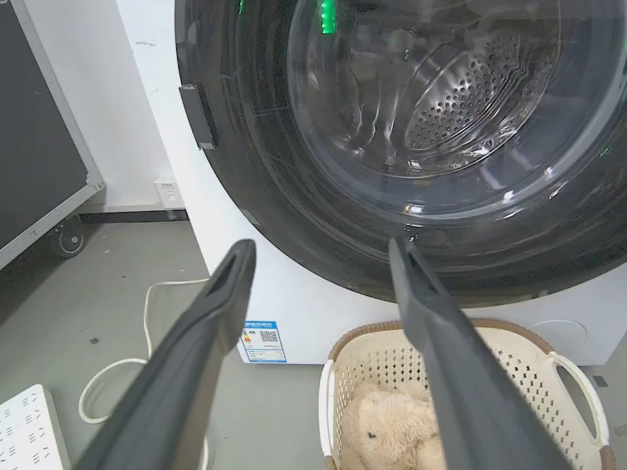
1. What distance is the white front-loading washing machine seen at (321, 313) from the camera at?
about 51.0 centimeters
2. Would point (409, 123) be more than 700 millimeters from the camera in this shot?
no
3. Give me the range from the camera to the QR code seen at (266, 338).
about 56.2 centimeters
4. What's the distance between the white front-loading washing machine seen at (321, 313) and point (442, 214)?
about 23.4 centimeters
